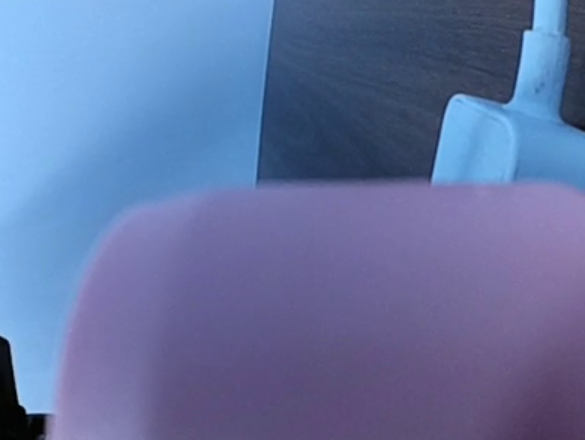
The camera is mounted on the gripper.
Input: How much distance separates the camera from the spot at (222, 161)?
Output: It's roughly 51.1 centimeters from the lens.
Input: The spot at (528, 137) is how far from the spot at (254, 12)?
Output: Straight line: 41.9 centimeters.
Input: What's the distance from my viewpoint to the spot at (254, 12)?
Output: Around 45.3 centimeters.
